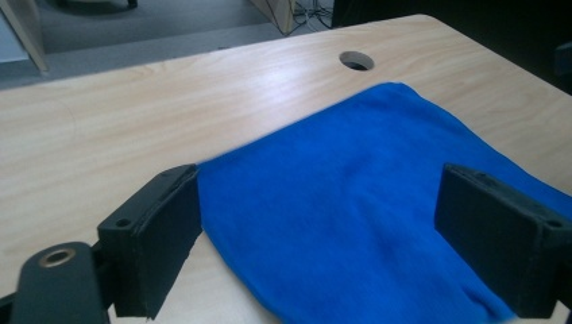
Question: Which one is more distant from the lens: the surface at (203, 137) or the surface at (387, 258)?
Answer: The surface at (203, 137).

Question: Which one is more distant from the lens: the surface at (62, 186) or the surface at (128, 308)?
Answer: The surface at (62, 186).

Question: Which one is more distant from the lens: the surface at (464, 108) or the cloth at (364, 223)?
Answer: The surface at (464, 108).

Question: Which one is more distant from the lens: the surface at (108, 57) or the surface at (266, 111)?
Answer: The surface at (108, 57).

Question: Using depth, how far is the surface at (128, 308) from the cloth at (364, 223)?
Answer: 195 mm.

